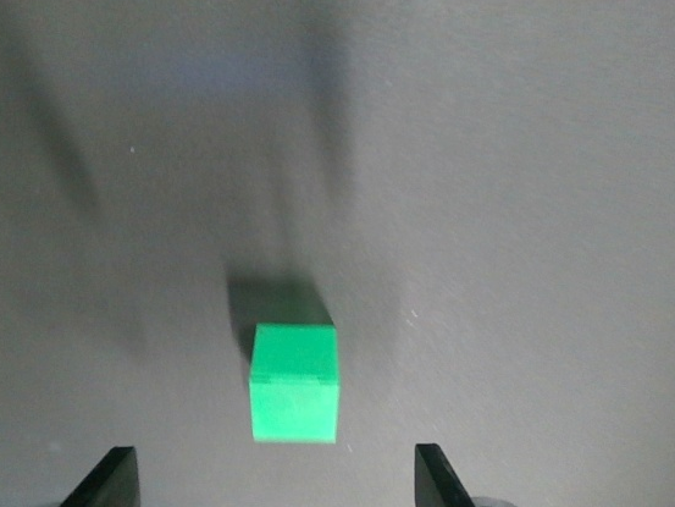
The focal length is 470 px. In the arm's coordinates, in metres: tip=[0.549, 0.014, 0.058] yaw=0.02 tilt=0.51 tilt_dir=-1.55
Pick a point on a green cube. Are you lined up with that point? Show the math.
Green cube: at (293, 384)
Where the gripper would land: (281, 411)
Error right in the picture ≈ 0.005 m
Error up in the picture ≈ 0.014 m
Picture right, in the arm's axes = (cos(yaw), sin(yaw)) = (cos(0.02), sin(0.02)) = (1.000, 0.020)
Picture up, in the arm's axes = (-sin(yaw), cos(yaw)) = (-0.020, 1.000)
Move = error right × picture right + error up × picture up = 0.005 × (1.000, 0.020) + 0.014 × (-0.020, 1.000) = (0.005, 0.014) m
Goal = tip + move = (0.549, 0.014) + (0.005, 0.014) = (0.554, 0.028) m
Length of the move = √(0.005² + 0.014²) = 0.015 m
Lined up (within 0.02 m)? 0.015 < 0.02, so yes
